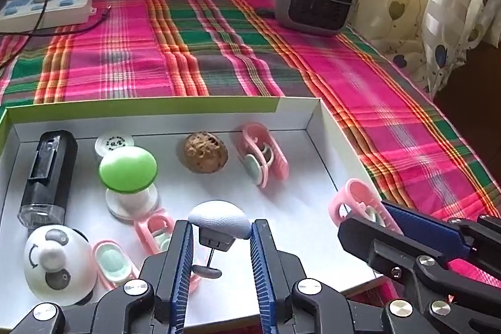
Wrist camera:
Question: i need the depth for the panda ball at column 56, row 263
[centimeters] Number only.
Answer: 12.6

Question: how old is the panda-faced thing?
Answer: can't tell from a photo

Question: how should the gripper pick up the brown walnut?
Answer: Close on it gently from both sides so it doesn't roll away or crack.

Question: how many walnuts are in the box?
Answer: just one

